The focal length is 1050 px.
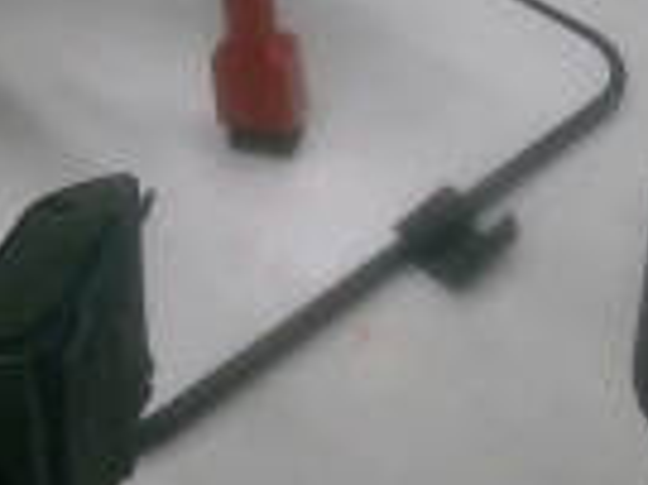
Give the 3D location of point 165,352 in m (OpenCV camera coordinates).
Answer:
(-0.028, 0.020, 0.188)

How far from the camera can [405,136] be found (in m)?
0.23

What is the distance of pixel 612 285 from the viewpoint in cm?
20.4

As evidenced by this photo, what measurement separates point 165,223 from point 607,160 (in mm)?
96

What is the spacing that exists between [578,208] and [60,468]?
0.16 meters

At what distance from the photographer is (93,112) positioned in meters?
0.23

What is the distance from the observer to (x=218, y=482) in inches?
6.86

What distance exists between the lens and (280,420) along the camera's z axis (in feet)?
0.60

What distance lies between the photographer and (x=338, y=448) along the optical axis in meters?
0.18

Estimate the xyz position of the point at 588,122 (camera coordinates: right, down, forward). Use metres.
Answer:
(0.058, -0.027, 0.232)

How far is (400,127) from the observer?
22.9 cm

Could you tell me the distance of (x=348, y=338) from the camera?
0.19 m

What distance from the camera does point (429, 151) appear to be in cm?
22.4

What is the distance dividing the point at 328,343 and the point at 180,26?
0.10m

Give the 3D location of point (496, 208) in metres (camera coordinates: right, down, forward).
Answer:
(0.036, -0.007, 0.217)

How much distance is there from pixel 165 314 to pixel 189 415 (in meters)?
0.02
